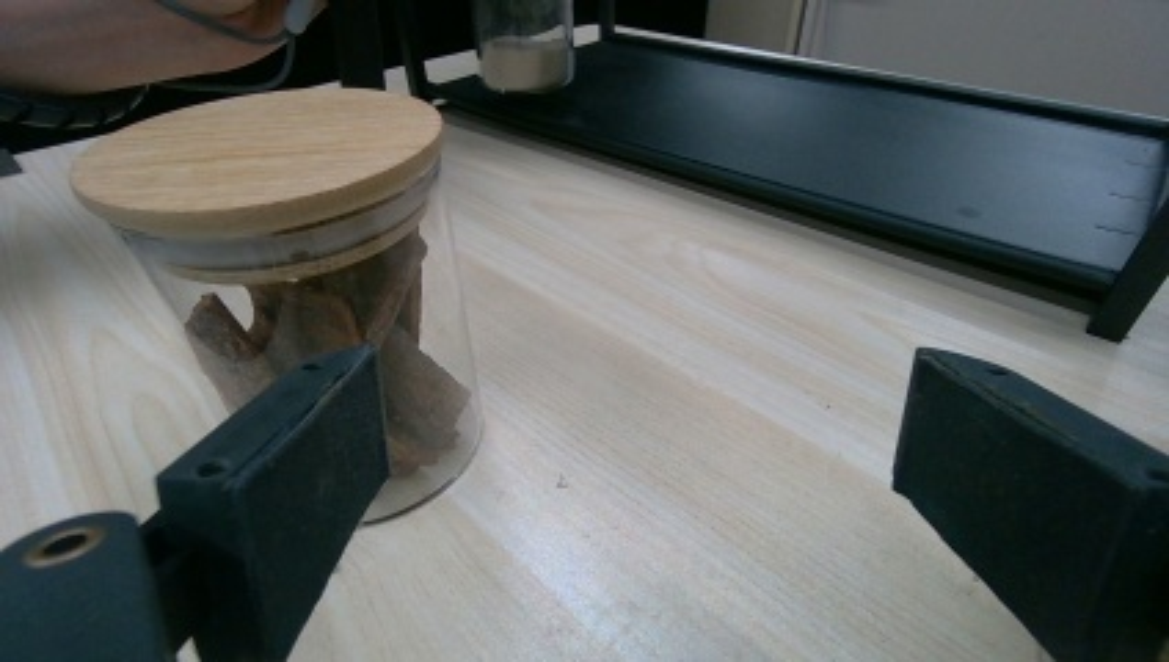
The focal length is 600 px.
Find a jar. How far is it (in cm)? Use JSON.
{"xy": [516, 56], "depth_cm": 34.6}
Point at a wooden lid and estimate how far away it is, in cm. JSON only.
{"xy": [246, 166], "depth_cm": 10.6}
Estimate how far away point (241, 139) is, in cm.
11.8
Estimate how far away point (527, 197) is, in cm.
29.7
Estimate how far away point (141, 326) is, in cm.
21.8
